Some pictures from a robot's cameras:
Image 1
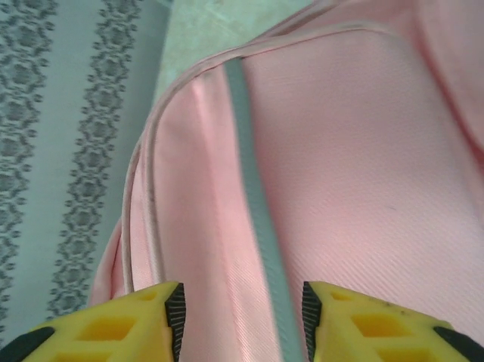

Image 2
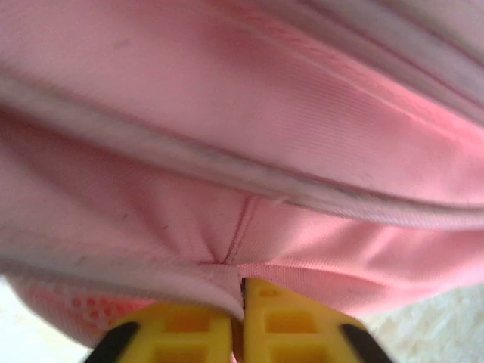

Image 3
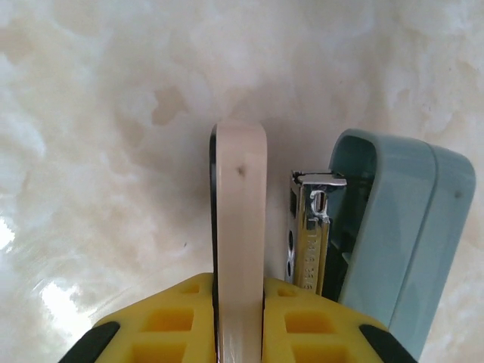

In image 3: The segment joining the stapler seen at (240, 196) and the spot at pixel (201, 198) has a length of 45 mm.
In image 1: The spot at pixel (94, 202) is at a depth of 591 mm.
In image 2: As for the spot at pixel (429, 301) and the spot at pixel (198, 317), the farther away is the spot at pixel (429, 301).
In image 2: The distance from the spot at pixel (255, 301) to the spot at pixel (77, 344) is 156 mm.
